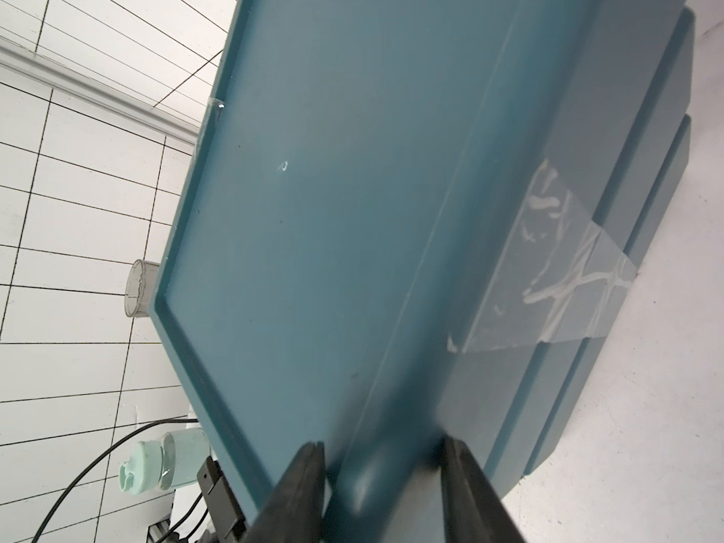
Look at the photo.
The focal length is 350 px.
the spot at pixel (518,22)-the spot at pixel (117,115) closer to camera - the spot at pixel (518,22)
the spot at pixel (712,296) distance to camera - 20.4 cm
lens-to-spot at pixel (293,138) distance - 14.2 cm
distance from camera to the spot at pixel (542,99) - 6.9 cm
